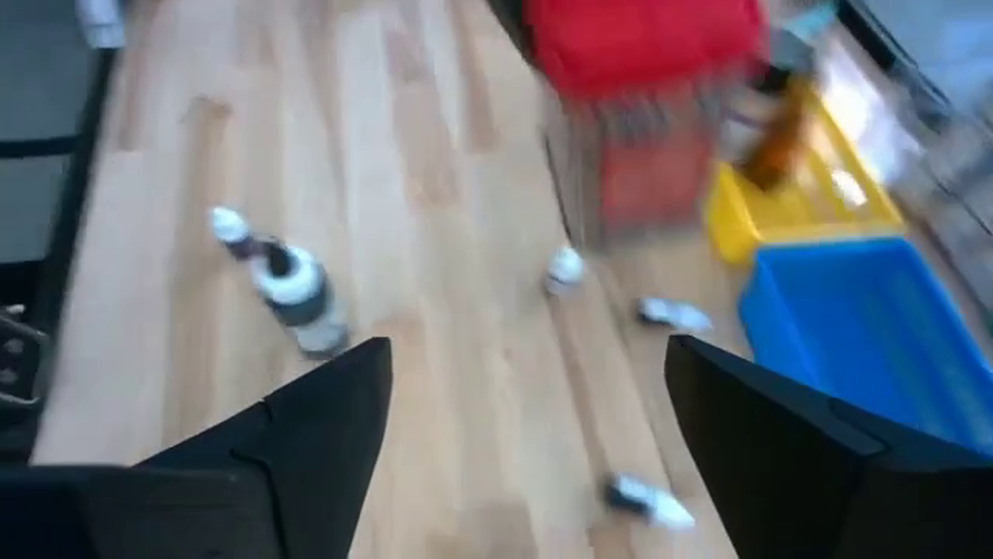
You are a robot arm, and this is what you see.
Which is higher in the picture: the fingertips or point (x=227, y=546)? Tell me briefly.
The fingertips are higher in the picture.
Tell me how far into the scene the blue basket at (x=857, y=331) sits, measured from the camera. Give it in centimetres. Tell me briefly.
35.6cm, roughly.
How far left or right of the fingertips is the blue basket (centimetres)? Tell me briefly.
Roughly 24.7cm right.
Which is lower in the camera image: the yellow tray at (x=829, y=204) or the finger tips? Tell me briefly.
In the camera image, the finger tips appear lower than the yellow tray at (x=829, y=204).
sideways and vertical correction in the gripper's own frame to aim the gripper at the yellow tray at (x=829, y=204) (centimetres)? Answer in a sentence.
Move 24.8cm right and 2.7cm down.
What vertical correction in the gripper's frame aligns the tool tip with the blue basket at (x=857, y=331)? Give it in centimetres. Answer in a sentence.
The gripper should go 10.5cm down.
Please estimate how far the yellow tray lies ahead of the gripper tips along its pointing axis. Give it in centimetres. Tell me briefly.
Around 28.9cm forward.
